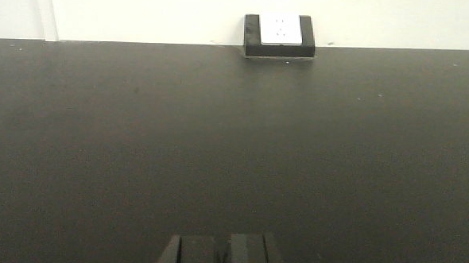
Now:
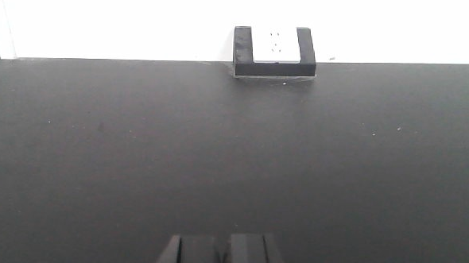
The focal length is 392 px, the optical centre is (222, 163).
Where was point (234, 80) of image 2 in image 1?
[244, 60]
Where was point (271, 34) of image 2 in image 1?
[276, 21]
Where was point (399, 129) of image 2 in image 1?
[380, 95]
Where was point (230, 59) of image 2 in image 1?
[242, 43]
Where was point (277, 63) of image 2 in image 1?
[281, 45]
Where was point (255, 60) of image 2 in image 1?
[262, 43]
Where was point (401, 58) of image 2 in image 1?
[392, 44]
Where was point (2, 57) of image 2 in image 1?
[47, 40]
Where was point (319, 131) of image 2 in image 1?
[313, 96]
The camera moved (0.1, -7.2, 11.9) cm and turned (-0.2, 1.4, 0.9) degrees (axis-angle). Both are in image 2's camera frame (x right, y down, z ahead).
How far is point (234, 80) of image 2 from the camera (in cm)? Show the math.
Same point in image 1: (244, 60)
Lens distortion: small
Without the rotation = (244, 60) rotated by (0.2, -1.4, -0.9) degrees = (233, 58)
Disparity in y = 58 - 80 = -22 px
Pixels from centre = 58 - 163 = -105 px
Depth = (focal length * move down - pixels from centre * move ahead) / disparity = (392 * (-7.2) - (-105) * 11.9) / (-22) = (-2822.4 - (-1249.5)) / (-22) = -1572.9 / (-22) = 71.5 cm
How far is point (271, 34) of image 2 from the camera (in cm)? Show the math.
Same point in image 1: (276, 21)
Lens distortion: small
Without the rotation = (276, 21) rotated by (0.2, -1.4, -0.9) degrees = (264, 19)
Disparity in y = 19 - 34 = -15 px
Pixels from centre = 19 - 163 = -144 px
Depth = (focal length * move down - pixels from centre * move ahead) / disparity = (392 * (-7.2) - (-144) * 11.9) / (-15) = (-2822.4 - (-1713.6)) / (-15) = -1108.8 / (-15) = 73.9 cm
